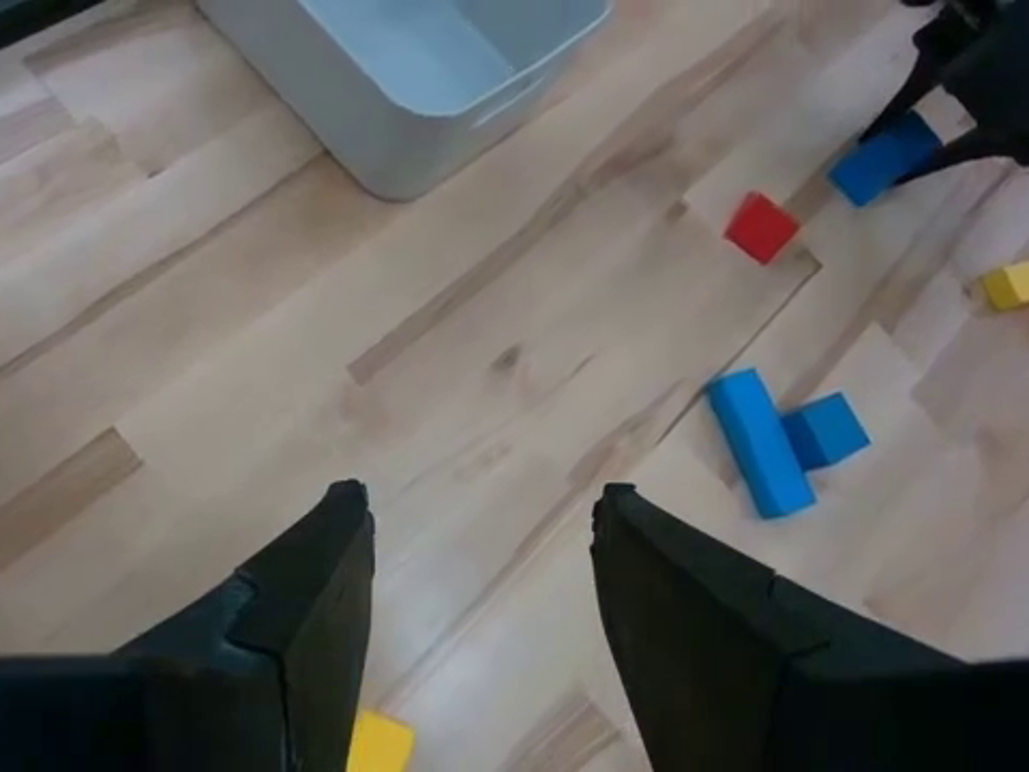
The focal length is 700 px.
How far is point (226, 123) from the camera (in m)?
0.35
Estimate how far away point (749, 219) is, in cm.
40.6
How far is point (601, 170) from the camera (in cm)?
39.7
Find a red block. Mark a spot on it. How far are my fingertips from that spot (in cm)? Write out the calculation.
Where the fingertips would meet: pixel (486, 513), depth ≈ 11.0 cm
Red block: pixel (762, 232), depth ≈ 40.4 cm
Ahead = object depth − fingertip depth = 40.4 − 11.0 = 29.4 cm
Right of the fingertips ≈ 18.9 cm
Down from the fingertips ≈ -11.3 cm
Distance = √(ahead² + right² + down²) = √(29.4² + 18.9² + (-11.3)²) = 36.7 cm
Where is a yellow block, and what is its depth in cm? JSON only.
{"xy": [384, 738], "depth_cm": 27.3}
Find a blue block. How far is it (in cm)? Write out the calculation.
Position in the image: (742, 404)
Opposite edges: (728, 376), (790, 510)
Apparent size = √((790 − 728)² + (510 − 376)²) = 148 px
Physical size ≈ 7.3 cm
Distance from the camera = focal length × physical size / apparent size = 700 × 7.3 / 148 = 34.5 cm
